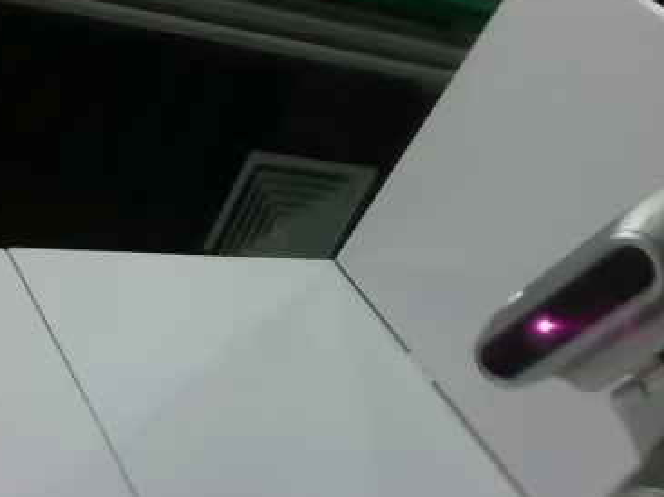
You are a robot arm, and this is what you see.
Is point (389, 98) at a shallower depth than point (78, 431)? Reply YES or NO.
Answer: NO
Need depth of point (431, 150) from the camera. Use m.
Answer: 1.086 m
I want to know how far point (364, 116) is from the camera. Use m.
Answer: 2.681 m
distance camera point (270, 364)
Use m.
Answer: 0.957 m
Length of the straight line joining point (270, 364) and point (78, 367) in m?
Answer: 0.186 m
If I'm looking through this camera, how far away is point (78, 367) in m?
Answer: 0.837 m
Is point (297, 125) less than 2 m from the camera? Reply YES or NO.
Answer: NO
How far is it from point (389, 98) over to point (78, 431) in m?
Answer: 1.975 m
